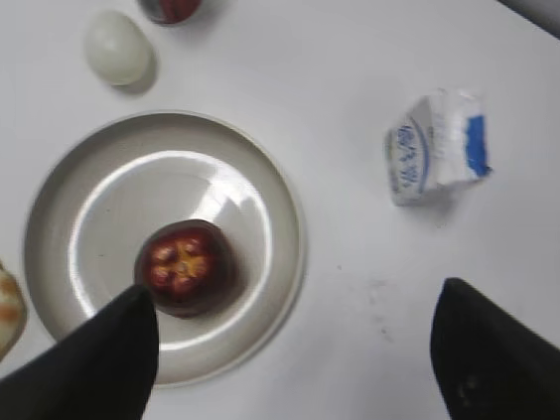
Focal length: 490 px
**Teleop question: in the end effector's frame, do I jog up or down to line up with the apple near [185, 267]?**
down

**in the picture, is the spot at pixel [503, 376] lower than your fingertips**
yes

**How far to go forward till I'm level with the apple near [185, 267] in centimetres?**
18.3 centimeters

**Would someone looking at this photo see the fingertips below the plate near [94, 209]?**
yes

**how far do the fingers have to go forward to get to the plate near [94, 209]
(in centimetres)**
24.8 centimeters

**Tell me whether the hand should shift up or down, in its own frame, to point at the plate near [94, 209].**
down

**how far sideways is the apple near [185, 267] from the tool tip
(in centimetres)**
7.2 centimeters to the left

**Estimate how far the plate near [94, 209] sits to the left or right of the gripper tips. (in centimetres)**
15.2 centimeters to the left

